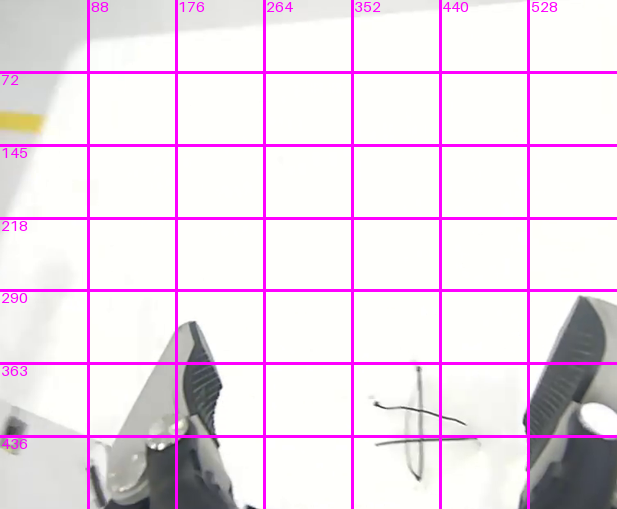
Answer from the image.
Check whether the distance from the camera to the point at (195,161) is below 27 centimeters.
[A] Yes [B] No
B

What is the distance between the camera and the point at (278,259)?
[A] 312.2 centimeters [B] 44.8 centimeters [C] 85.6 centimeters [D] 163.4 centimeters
B

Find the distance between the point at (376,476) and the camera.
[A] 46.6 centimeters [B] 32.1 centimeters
B

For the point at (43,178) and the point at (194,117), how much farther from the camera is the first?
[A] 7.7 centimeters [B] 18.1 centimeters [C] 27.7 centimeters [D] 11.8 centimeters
D

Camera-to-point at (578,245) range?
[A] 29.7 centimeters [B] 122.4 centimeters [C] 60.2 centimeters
A

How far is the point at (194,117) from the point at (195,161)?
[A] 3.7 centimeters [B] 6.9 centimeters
B

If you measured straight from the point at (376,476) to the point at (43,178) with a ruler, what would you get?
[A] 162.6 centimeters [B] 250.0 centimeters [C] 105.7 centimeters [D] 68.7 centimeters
D

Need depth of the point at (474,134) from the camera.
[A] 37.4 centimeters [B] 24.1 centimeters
A

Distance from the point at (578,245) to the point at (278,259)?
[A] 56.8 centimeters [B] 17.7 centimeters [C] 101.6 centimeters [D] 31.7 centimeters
D

